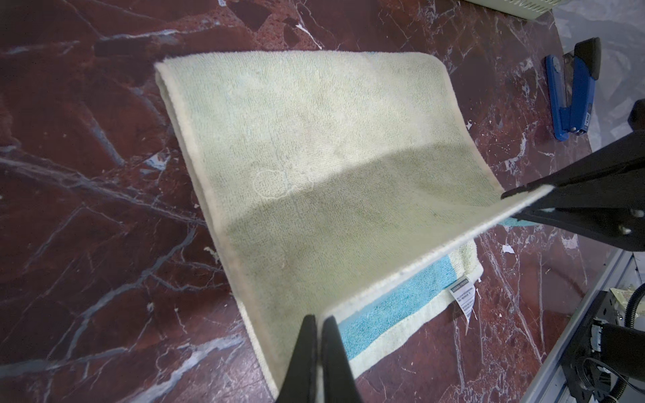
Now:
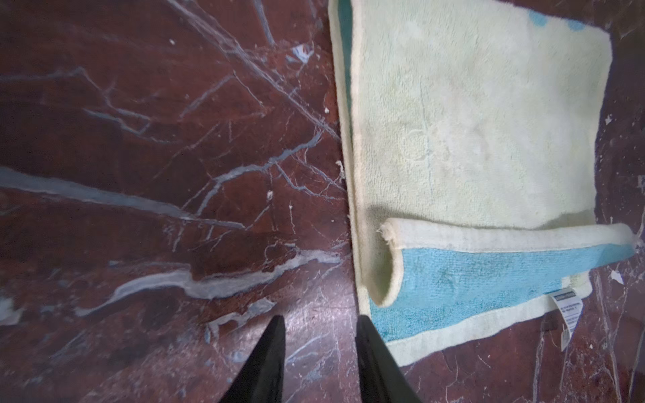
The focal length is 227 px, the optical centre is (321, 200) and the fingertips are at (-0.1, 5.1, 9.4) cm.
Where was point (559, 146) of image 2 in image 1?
[422, 146]
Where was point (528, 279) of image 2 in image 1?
[424, 281]
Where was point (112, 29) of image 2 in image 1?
out of view
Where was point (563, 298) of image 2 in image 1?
[458, 288]
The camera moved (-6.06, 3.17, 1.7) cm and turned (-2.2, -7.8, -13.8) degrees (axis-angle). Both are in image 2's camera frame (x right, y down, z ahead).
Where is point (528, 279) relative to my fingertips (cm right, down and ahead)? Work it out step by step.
In image 1: (424, 281)
Lens distortion: small
With the camera's turn undone = (424, 281) rotated by (2.2, 7.8, 13.8) degrees = (438, 304)
Shift in x = 438 − 528 = -90 px
Pixels from centre = 438 − 321 = 117 px
Depth = (focal length × move right − pixels from centre × move ahead) / shift = (227 × (-6.06) − 117 × 1.7) / (-90) = (-1375.62 − 198.9) / (-90) = -1574.52 / (-90) = 17.5 cm
Right of the camera ≈ 16.0 cm
Down from the camera ≈ 5.7 cm
From the fingertips = (right, down, depth) − fingertips = (16.0, 5.7, 17.5) − (-0.1, 5.1, 9.4) = (16.1, 0.6, 8.1) cm
Between the fingers? no
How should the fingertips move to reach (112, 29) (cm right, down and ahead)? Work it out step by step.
In image 1: out of view, so can't triangulate
Depth by eye ≈ 10.4 cm
Right of the camera ≈ -9.6 cm
Down from the camera ≈ -7.3 cm
From the fingertips = (right, down, depth) − fingertips = (-9.6, -7.3, 10.4) − (-0.1, 5.1, 9.4) = (-9.5, -12.4, 1.0) cm
Between the fingers? no
